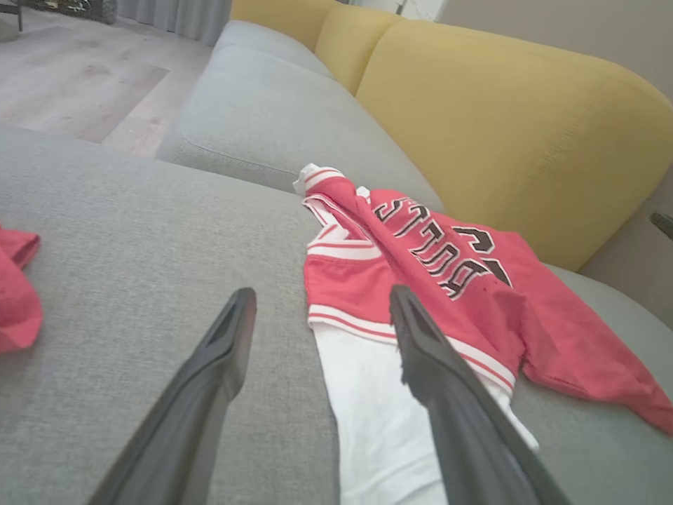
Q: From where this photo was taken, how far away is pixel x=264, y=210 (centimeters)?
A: 35.3
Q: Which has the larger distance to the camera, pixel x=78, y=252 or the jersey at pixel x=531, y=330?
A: jersey at pixel x=531, y=330
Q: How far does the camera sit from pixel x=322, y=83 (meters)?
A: 1.190
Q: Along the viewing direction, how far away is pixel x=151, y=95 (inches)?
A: 61.3
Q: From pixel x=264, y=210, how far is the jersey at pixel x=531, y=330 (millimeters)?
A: 262
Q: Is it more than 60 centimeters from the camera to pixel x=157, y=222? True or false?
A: False.
